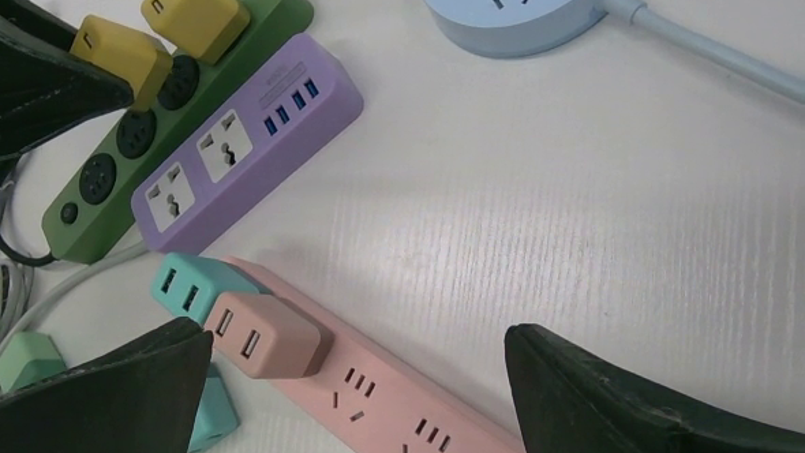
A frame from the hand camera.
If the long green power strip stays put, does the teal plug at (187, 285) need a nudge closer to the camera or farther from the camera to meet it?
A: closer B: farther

B: farther

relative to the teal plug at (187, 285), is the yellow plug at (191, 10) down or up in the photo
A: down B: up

B: up

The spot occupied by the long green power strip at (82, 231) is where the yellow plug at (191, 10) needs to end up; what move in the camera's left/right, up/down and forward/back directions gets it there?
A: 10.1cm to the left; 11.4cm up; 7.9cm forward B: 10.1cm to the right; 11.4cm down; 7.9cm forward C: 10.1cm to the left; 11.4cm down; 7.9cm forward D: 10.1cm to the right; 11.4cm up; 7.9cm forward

C: 10.1cm to the left; 11.4cm down; 7.9cm forward

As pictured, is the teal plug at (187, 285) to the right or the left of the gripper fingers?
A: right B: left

B: left

